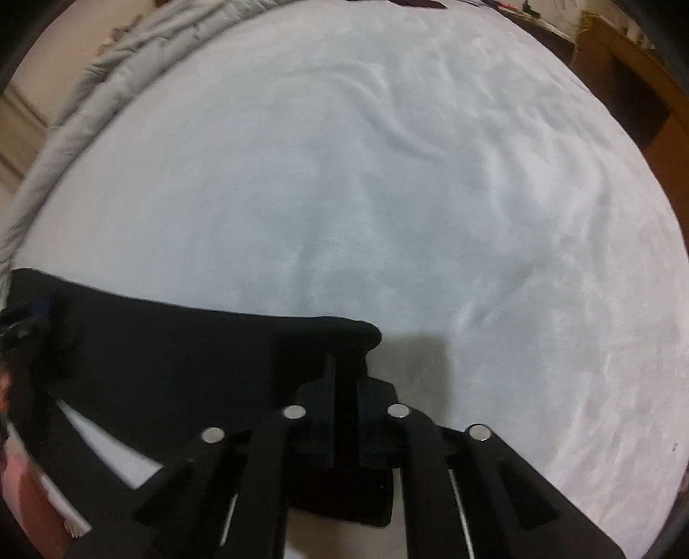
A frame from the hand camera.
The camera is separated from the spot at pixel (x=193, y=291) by 18 cm.
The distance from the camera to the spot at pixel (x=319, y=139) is 21 cm.
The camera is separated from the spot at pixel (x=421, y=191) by 18 cm.
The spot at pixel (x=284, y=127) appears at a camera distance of 23 cm.
